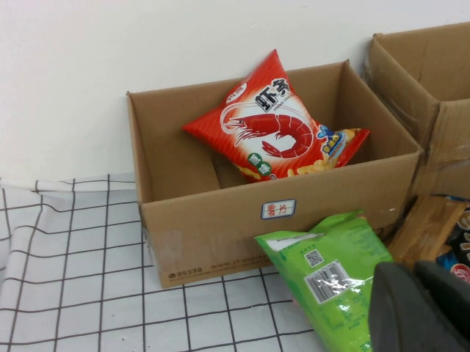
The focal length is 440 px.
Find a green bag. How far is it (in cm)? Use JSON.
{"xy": [330, 270], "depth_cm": 42.9}
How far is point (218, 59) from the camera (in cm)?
59.8
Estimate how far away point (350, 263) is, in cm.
43.2
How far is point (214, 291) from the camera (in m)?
0.538
